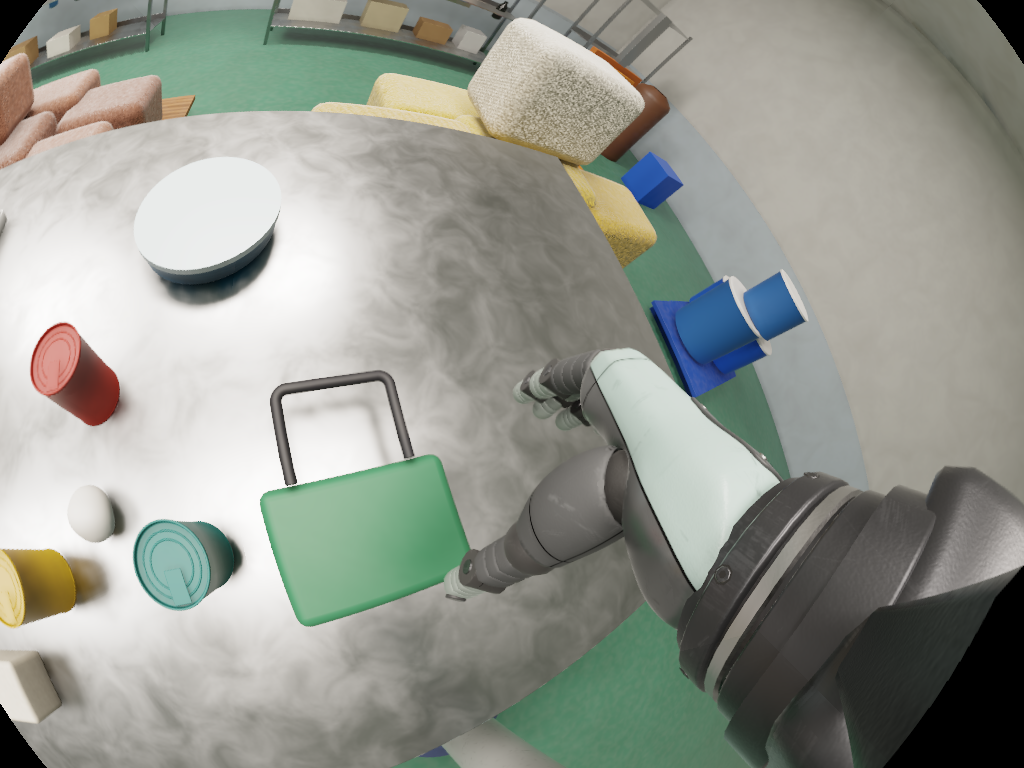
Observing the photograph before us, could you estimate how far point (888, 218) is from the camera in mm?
1831

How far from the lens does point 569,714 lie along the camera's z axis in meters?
1.072

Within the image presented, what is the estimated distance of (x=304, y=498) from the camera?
9.09 inches

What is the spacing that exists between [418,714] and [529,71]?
1.341 meters

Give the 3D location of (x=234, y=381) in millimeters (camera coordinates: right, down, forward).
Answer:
(-263, -2, 275)

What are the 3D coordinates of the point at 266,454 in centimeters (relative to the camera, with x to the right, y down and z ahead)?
(-22.2, 6.4, 27.3)

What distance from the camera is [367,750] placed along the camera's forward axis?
199 millimetres

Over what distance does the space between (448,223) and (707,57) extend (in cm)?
501.7

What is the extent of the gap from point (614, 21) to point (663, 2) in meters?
0.843

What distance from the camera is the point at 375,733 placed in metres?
0.213

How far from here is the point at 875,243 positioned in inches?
79.66

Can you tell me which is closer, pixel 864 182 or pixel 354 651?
pixel 354 651

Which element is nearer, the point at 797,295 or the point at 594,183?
the point at 594,183

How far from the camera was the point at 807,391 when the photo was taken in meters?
2.909

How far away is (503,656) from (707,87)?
518.9 centimetres

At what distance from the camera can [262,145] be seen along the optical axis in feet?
1.191

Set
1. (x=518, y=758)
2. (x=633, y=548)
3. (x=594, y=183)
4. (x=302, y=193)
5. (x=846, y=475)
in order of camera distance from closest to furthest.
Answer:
(x=633, y=548), (x=302, y=193), (x=518, y=758), (x=594, y=183), (x=846, y=475)

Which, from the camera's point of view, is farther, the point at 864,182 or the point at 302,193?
the point at 864,182

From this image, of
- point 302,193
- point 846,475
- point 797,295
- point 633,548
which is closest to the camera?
point 633,548

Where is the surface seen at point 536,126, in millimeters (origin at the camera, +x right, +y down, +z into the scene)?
(79, -826, 963)

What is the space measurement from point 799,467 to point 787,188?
298.7 cm

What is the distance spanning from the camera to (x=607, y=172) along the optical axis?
10.226 feet

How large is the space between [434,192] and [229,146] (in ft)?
1.110
